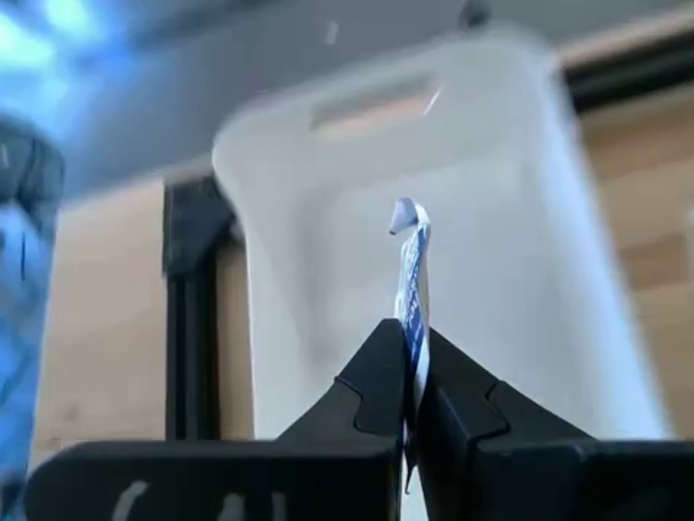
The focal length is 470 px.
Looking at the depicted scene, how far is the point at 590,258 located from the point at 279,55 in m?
1.130

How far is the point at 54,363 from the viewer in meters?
0.307

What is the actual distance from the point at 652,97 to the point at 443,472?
0.243m

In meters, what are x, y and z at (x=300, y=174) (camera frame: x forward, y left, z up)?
(0.249, 0.024, 0.045)

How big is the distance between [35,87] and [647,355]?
1.896m

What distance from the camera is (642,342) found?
200mm

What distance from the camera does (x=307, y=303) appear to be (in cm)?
25.7

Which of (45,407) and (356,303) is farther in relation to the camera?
(45,407)

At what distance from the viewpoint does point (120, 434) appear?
0.898ft

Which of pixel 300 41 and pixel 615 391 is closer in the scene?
pixel 615 391

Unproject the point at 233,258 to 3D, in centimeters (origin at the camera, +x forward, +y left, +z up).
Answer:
(28.5, 6.8, 0.1)

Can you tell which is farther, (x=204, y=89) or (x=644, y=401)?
(x=204, y=89)

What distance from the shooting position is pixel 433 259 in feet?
0.801

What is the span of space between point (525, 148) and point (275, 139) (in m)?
0.129

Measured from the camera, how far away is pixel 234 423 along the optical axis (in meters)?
0.252

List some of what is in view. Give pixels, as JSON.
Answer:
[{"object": "packet", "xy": [408, 275]}]

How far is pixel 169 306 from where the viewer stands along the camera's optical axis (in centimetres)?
27.5

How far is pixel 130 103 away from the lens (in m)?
1.382
